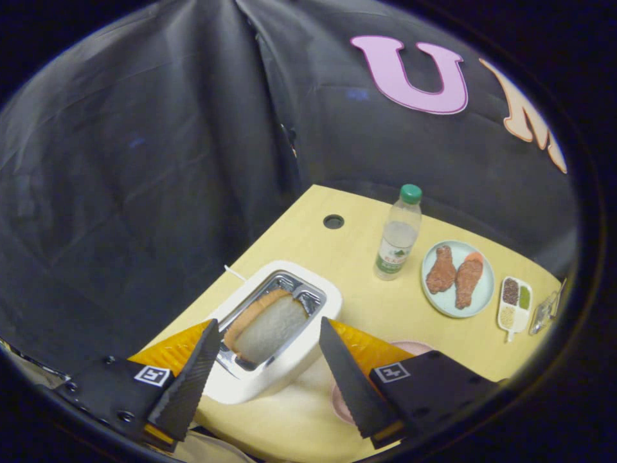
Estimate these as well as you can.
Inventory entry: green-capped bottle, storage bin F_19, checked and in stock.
The spot at pixel 362,298 from the pink plate @ 417,347, distance? (in mm) Leave out the unit. 163
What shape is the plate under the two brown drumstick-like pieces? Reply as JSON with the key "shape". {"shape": "round"}
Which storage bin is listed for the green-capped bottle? The green-capped bottle is listed in storage bin F_19.
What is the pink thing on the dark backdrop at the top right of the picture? It is a large pink letter U.
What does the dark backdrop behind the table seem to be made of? Dark fabric
distance from camera to the pink plate @ 417,347? (in mm) Leave out the unit. 274
what is distance of the pale wooden table @ 403,314 to the camera
(in mm) Leave out the unit. 351
How far is the spot at pixel 326,101 from me, looking through this camera? (in mm) Leave out the unit. 532
